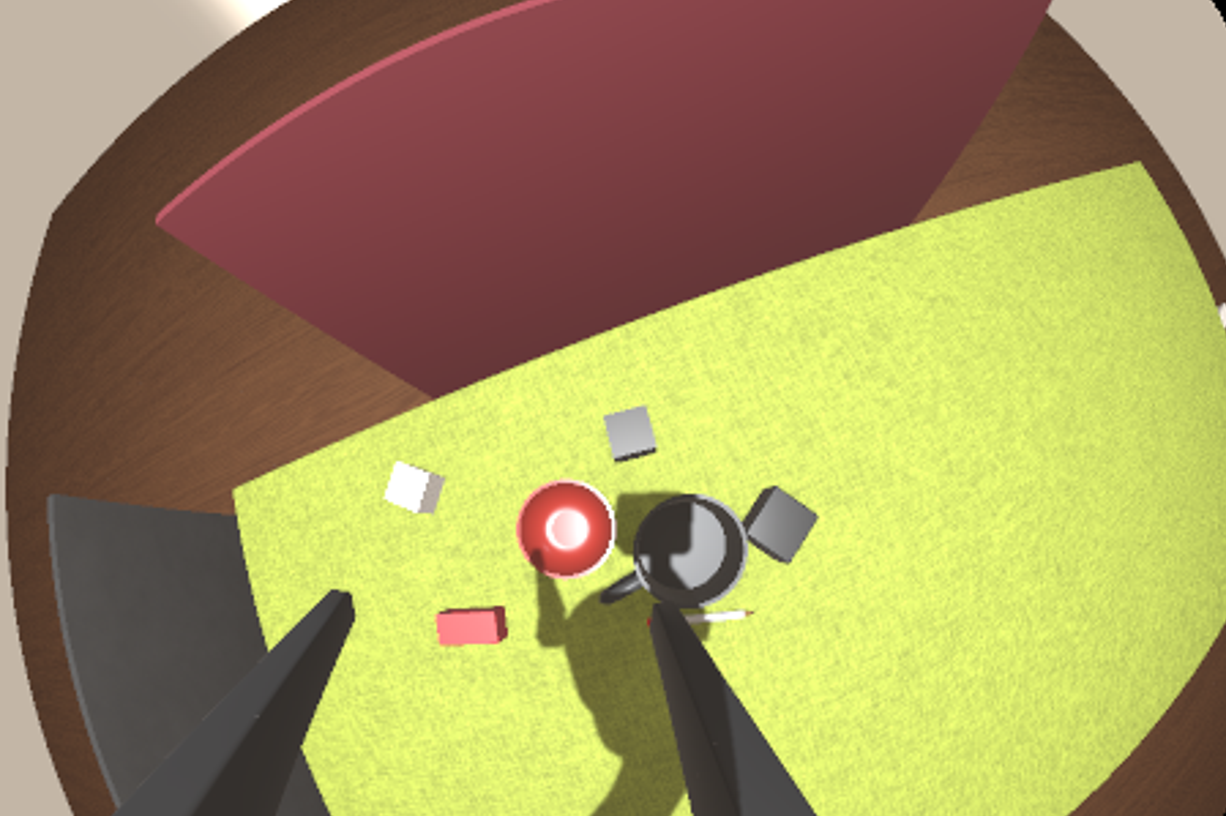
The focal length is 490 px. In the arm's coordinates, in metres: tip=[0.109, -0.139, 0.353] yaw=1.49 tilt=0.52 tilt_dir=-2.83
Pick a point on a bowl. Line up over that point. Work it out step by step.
Bowl: at (566, 528)
Where the gripper would land: (602, 551)
Gap right in the image ≈ -0.032 m
Gap up in the image ≈ 0.019 m
Image right, in the arm's axes = (cos(yaw), sin(yaw)) = (cos(1.49), sin(1.49)) = (0.081, 0.997)
Image up, in the arm's axes = (-sin(yaw), cos(yaw)) = (-0.997, 0.081)
Move = gap right · image right + gap up · image up = -0.032 · (0.081, 0.997) + 0.019 · (-0.997, 0.081) = (-0.022, -0.030) m
New position = tip + move = (0.109, -0.139) + (-0.022, -0.030) = (0.087, -0.169) m
Distance to move = √((-0.022)² + (-0.030)²) = 0.037 m
Lined up to begin with (within 0.02 m)? 0.037 ≥ 0.02, so no
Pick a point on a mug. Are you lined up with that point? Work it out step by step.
Mug: at (686, 552)
Where the gripper would land: (602, 551)
Gap right in the image ≈ 0.069 m
Gap up in the image ≈ -0.002 m
Image right, in the arm's axes = (cos(yaw), sin(yaw)) = (cos(1.49), sin(1.49)) = (0.081, 0.997)
Image up, in the arm's axes = (-sin(yaw), cos(yaw)) = (-0.997, 0.081)
Move = gap right · image right + gap up · image up = 0.069 · (0.081, 0.997) + (-0.002) · (-0.997, 0.081) = (0.008, 0.069) m
New position = tip + move = (0.109, -0.139) + (0.008, 0.069) = (0.117, -0.070) m
Distance to move = √(0.008² + 0.069²) = 0.069 m
Lined up (within 0.02 m)? 0.069 ≥ 0.02, so no
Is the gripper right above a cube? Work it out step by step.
Cube: at (629, 435)
Where the gripper would land: (602, 551)
Gap right in the image ≈ 0.024 m
Gap up in the image ≈ 0.092 m
Image right, in the arm's axes = (cos(yaw), sin(yaw)) = (cos(1.49), sin(1.49)) = (0.081, 0.997)
Image up, in the arm's axes = (-sin(yaw), cos(yaw)) = (-0.997, 0.081)
Move = gap right · image right + gap up · image up = 0.024 · (0.081, 0.997) + 0.092 · (-0.997, 0.081) = (-0.090, 0.031) m
New position = tip + move = (0.109, -0.139) + (-0.090, 0.031) = (0.019, -0.108) m
Distance to move = √((-0.090)² + 0.031²) = 0.095 m
Lined up (within 0.02 m)? 0.095 ≥ 0.02, so no
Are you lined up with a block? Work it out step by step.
Block: at (471, 626)
Where the gripper would land: (602, 551)
Gap right in the image ≈ -0.108 m
Gap up in the image ≈ -0.067 m
Image right, in the arm's axes = (cos(yaw), sin(yaw)) = (cos(1.49), sin(1.49)) = (0.081, 0.997)
Image up, in the arm's axes = (-sin(yaw), cos(yaw)) = (-0.997, 0.081)
Move = gap right · image right + gap up · image up = -0.108 · (0.081, 0.997) + (-0.067) · (-0.997, 0.081) = (0.058, -0.113) m
New position = tip + move = (0.109, -0.139) + (0.058, -0.113) = (0.167, -0.252) m
Distance to move = √(0.058² + (-0.113)²) = 0.127 m
Lined up (within 0.02 m)? 0.127 ≥ 0.02, so no
